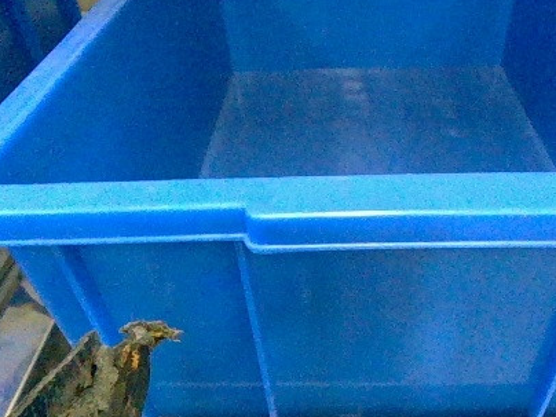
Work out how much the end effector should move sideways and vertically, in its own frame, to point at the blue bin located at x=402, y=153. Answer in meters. 0.049 meters right and 0.123 meters down
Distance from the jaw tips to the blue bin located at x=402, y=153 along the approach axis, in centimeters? 40.1 centimeters
